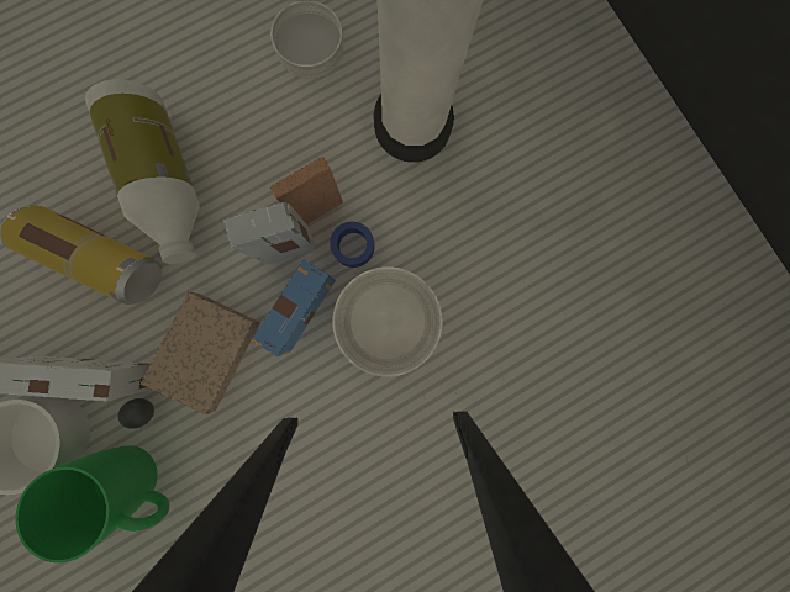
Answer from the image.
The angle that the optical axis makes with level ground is 85 deg.
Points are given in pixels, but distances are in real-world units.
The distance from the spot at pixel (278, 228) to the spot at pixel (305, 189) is 4.6 centimetres.
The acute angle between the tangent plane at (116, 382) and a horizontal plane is 89 deg.
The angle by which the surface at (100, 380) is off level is 0 deg.
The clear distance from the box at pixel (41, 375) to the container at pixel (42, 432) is 0.9 centimetres.
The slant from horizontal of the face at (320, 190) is 90 deg.
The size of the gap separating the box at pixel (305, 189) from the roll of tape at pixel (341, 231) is 2.6 centimetres.
